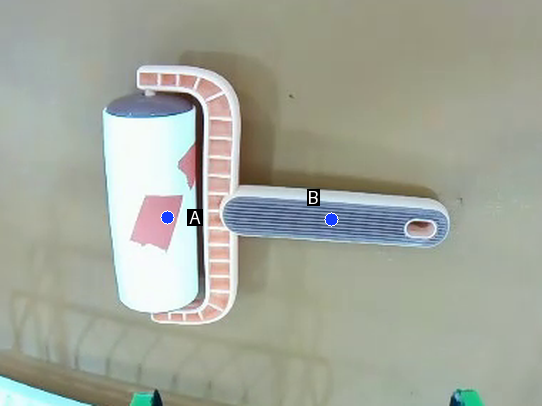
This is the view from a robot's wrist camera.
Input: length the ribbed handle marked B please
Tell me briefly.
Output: The longest measurement of the ribbed handle marked B is around 11.1 cm.
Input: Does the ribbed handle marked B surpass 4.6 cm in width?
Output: No
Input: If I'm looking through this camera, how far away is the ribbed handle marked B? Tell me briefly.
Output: The distance from the camera to the ribbed handle marked B is 24.9 cm.
